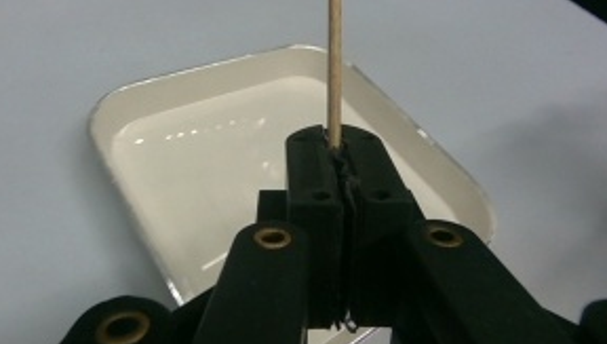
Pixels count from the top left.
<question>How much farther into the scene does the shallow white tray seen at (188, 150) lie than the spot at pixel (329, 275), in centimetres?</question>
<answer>13.9</answer>
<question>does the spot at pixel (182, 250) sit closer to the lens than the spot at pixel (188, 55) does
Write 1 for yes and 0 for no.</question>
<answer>1</answer>
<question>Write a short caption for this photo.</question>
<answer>Gripper holding a thin stick</answer>
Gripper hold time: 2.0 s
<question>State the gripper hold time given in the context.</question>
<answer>2.0 s</answer>
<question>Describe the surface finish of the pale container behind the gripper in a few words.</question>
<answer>Smooth and glossy, with light reflections</answer>
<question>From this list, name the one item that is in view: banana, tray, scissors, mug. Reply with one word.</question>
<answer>Tray</answer>
